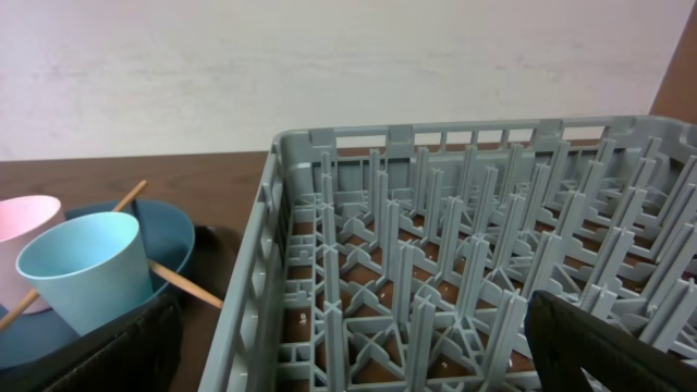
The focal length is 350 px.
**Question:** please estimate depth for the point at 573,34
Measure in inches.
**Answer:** Its depth is about 20.9 inches.

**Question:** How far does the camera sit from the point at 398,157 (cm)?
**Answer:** That's 43.1 centimetres.

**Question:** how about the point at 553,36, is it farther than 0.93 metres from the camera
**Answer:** No.

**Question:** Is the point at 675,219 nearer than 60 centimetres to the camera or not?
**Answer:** Yes.

